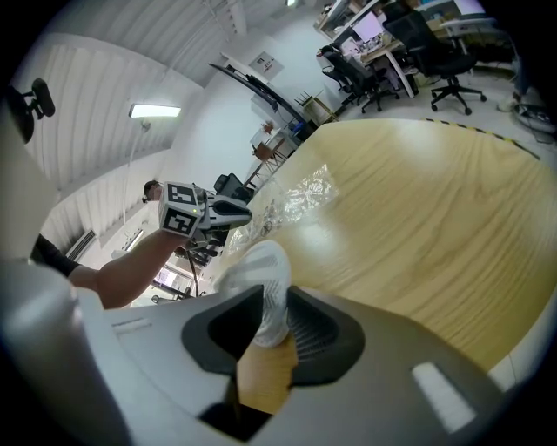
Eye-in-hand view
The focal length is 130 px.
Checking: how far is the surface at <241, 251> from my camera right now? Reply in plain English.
The surface at <241, 251> sits about 35.7 centimeters away.
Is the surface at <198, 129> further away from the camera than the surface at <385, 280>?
Yes
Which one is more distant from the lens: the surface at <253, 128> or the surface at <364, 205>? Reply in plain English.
That would be the surface at <253, 128>.
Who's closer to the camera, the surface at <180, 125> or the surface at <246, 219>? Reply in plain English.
That would be the surface at <246, 219>.
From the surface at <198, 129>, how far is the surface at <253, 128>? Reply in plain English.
My estimate is 138.3 centimeters.
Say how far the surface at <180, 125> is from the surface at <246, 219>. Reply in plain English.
They're about 401.3 centimeters apart.
